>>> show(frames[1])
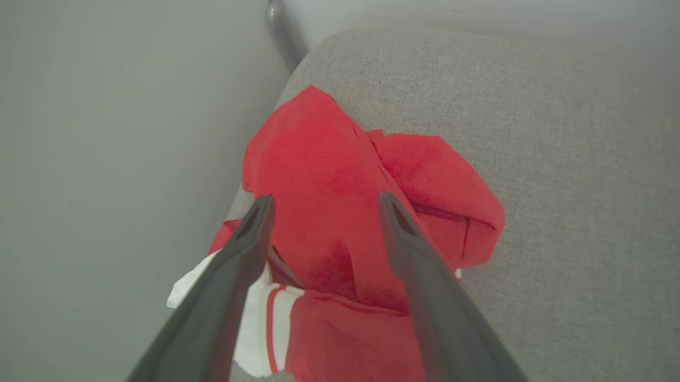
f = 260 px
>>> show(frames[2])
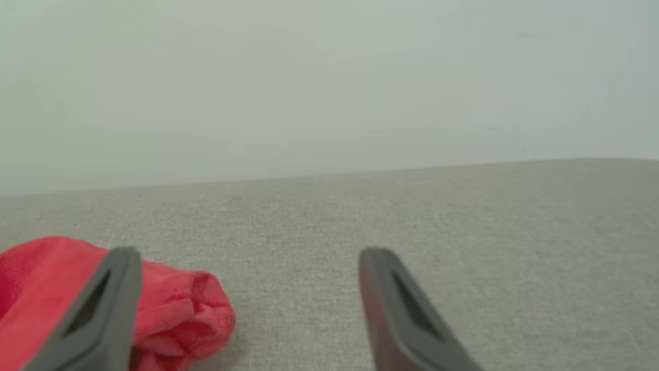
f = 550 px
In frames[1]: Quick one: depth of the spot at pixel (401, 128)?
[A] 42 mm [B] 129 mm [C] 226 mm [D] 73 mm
C
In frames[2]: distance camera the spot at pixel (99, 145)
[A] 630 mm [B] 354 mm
A
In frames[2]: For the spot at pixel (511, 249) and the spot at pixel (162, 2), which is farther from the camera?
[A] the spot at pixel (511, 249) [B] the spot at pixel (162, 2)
B
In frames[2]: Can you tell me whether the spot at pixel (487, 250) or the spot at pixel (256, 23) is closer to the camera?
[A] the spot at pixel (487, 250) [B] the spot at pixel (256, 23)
A
